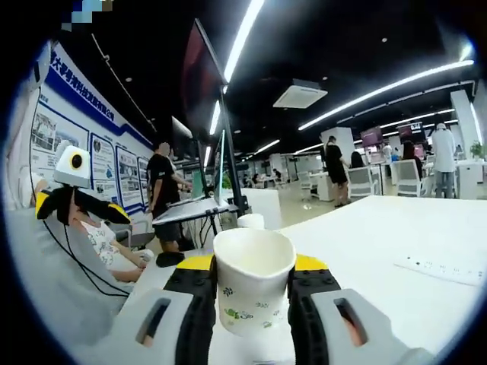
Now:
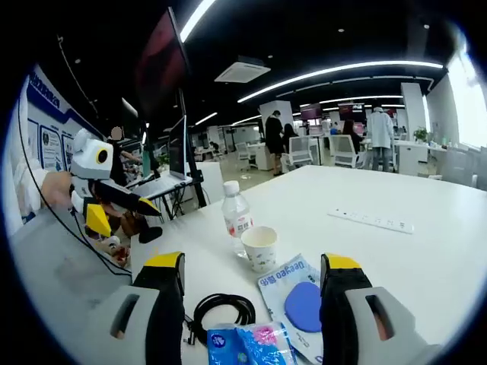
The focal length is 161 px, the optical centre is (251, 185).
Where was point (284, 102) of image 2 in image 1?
[345, 128]
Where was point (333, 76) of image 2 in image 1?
[388, 96]
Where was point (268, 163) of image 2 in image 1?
[330, 194]
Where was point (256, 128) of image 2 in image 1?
[319, 157]
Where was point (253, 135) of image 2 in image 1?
[316, 164]
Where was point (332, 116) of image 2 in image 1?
[392, 142]
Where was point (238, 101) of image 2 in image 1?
[299, 128]
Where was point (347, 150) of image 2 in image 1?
[411, 177]
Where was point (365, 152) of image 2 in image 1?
[427, 178]
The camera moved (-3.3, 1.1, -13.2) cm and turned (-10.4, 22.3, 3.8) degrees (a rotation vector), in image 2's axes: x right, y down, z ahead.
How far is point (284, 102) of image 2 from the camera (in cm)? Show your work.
Same point in image 1: (345, 128)
Lens distortion: too large to triangulate
Depth ≈ 514.4 cm
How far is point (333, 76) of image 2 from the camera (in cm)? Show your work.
Same point in image 1: (388, 96)
Lens distortion: too large to triangulate
Depth ≈ 348.9 cm
